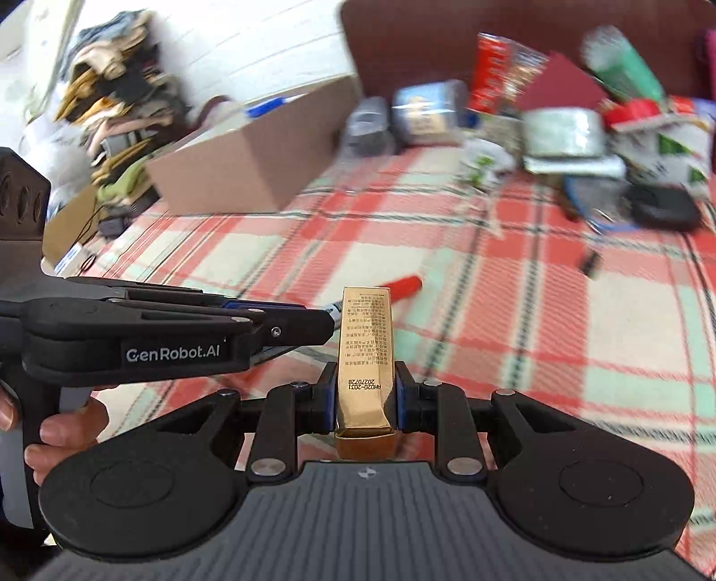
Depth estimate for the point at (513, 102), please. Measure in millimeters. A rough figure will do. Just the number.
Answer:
324
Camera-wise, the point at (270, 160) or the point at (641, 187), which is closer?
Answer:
point at (641, 187)
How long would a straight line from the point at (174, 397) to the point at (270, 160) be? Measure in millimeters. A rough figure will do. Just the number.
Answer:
285
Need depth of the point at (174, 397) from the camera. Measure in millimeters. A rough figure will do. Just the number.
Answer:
227
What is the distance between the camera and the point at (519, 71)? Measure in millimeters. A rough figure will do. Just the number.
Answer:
298
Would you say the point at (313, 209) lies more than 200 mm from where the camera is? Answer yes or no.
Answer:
Yes.
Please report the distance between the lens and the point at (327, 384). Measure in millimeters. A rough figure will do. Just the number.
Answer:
104
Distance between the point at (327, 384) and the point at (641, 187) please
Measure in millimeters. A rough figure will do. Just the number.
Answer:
308
